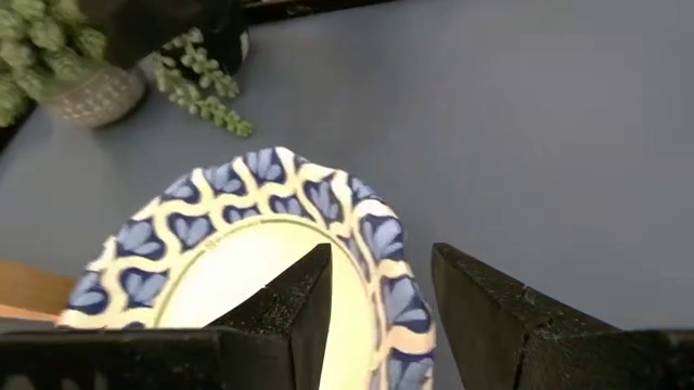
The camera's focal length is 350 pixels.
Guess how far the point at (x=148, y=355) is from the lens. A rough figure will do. about 4 cm
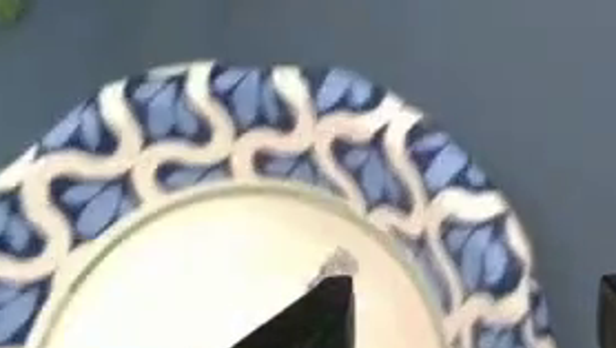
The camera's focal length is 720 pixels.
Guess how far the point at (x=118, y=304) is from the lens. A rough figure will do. about 24 cm
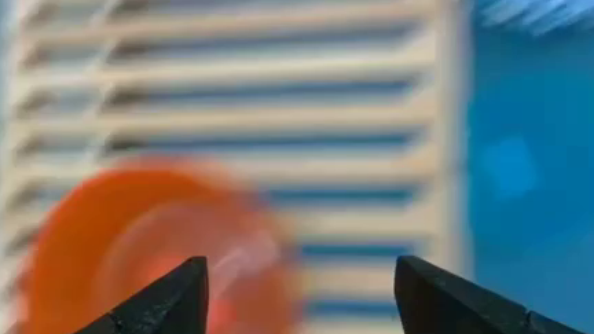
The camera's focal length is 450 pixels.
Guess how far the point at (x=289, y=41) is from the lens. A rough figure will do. about 25 cm
